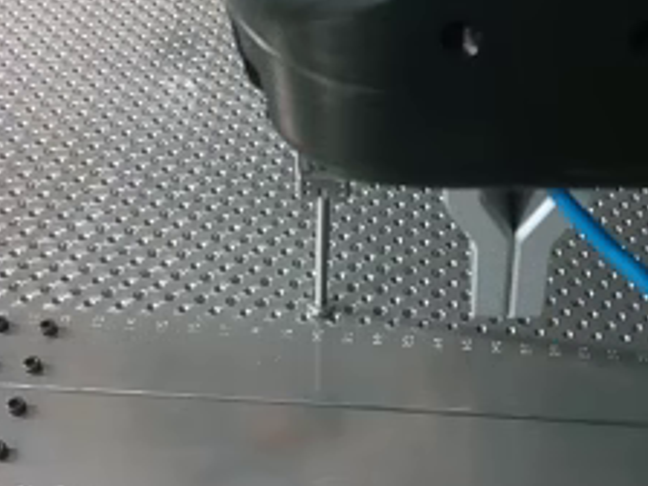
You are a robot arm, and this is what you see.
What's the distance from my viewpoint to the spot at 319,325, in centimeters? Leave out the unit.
59.0
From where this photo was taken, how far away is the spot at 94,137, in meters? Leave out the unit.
0.729
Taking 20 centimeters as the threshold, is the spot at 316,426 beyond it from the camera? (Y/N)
Y
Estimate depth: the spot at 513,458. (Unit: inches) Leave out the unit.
20.3
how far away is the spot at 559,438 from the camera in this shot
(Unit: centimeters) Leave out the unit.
52.6
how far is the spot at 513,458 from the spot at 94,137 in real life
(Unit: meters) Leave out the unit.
0.420
